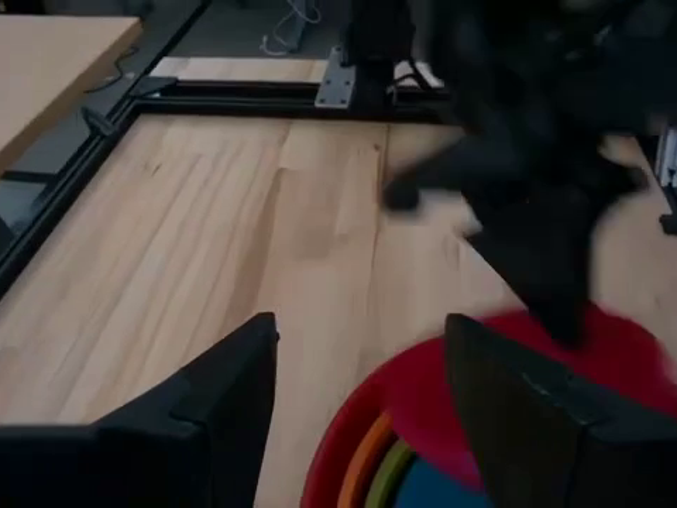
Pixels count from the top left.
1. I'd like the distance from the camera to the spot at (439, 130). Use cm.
about 63.9 cm
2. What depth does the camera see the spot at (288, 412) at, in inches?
about 15.0 in
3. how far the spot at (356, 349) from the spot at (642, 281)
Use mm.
about 295 mm
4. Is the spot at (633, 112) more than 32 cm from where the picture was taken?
no
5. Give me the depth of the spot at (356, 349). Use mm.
about 419 mm
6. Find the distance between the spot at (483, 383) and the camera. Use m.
about 0.087 m
